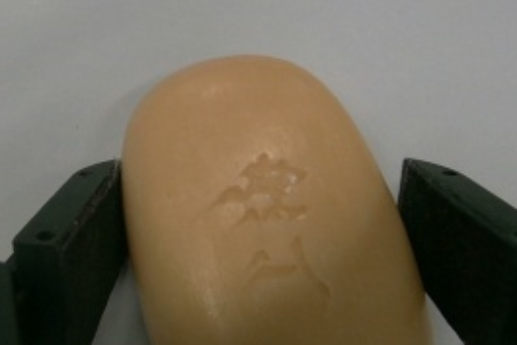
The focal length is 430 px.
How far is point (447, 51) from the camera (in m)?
0.128
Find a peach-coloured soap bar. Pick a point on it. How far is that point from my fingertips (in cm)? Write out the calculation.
Where the fingertips would meet: at (252, 192), depth: about 11.4 cm
Peach-coloured soap bar: at (281, 293), depth: about 6.8 cm
Ahead = object depth - fingertip depth = 6.8 - 11.4 = -4.6 cm
Right of the fingertips: about 0.1 cm
Down from the fingertips: about 1.3 cm
Total distance = sqrt(ahead^2 + right^2 + down^2) = sqrt((-4.6)^2 + 0.1^2 + 1.3^2) = 4.8 cm
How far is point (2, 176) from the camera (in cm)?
11.0
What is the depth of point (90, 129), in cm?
11.5
